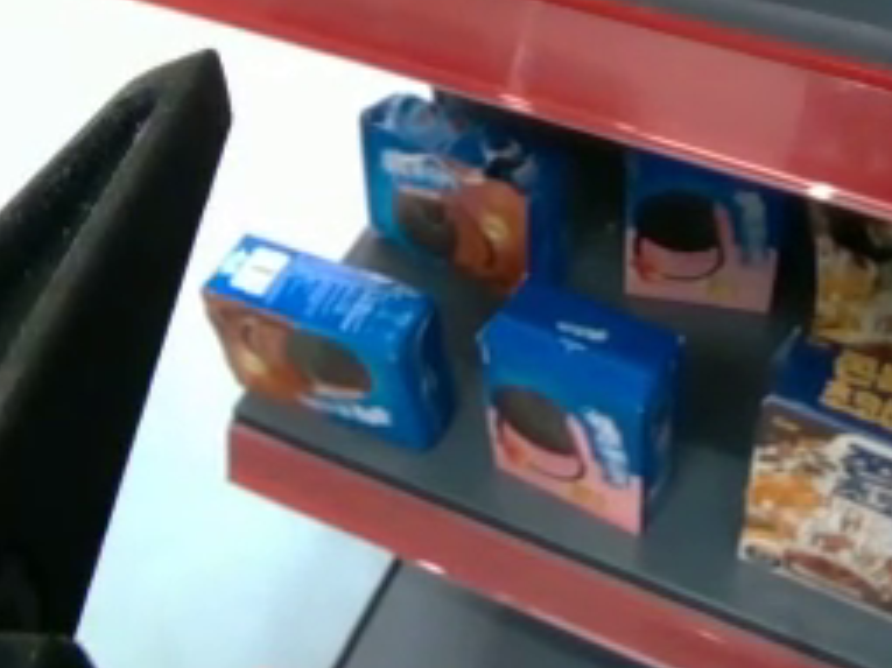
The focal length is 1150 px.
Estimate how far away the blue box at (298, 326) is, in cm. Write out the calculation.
Physical size ≈ 15.2 cm
Edges: (203, 292), (449, 381)
Size in the image = √((449 − 203)² + (381 − 292)²) = 262 px
Distance from the camera = focal length × physical size ÷ size in the image = 1150 × 15.2 ÷ 262 = 66.7 cm
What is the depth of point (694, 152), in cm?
34.2
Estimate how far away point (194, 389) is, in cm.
125.3
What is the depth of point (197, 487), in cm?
117.2
